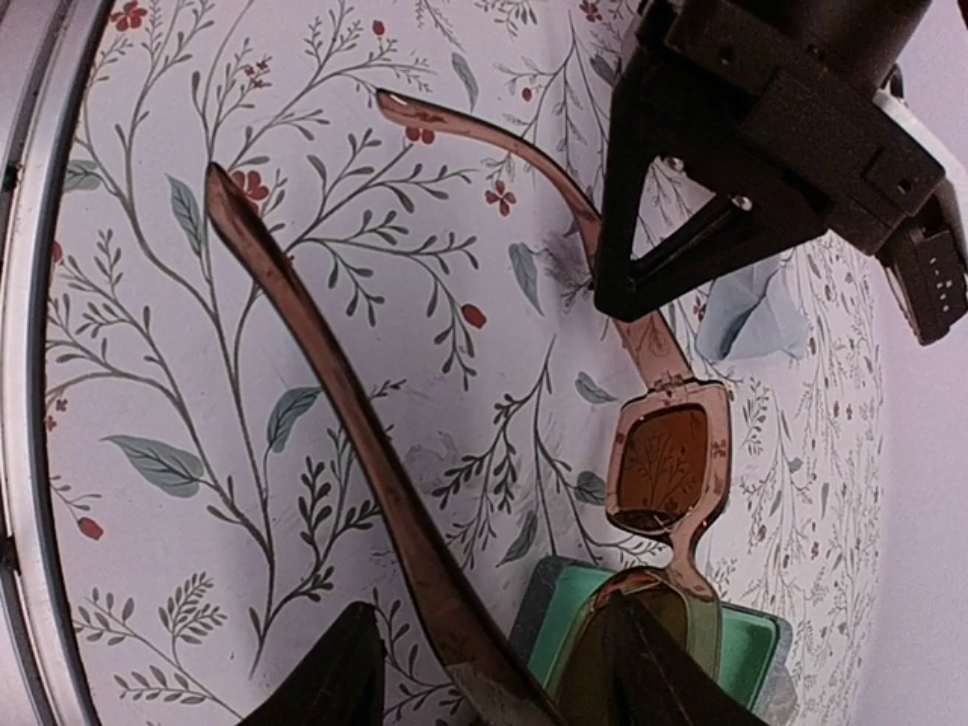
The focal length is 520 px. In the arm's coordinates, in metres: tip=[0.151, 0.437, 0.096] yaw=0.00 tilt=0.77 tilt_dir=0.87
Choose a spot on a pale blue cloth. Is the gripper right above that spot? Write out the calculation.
Pale blue cloth: at (750, 321)
Going straight down, the gripper lands at: (359, 542)
Offset right in the picture ≈ 0.229 m
Offset up in the picture ≈ 0.094 m
Picture right, in the arm's axes = (cos(yaw), sin(yaw)) = (cos(0.00), sin(0.00)) = (1.000, 0.000)
Picture up, in the arm's axes = (-sin(yaw), cos(yaw)) = (0.000, 1.000)
Move = offset right * picture right + offset up * picture up = 0.229 * (1.000, 0.000) + 0.094 * (0.000, 1.000) = (0.229, 0.094) m
Target = tip + move = (0.151, 0.437) + (0.229, 0.094) = (0.380, 0.531) m
Length of the move = sqrt(0.229^2 + 0.094^2) = 0.248 m
Lined up (within 0.02 m)? 0.248 >= 0.02, so no
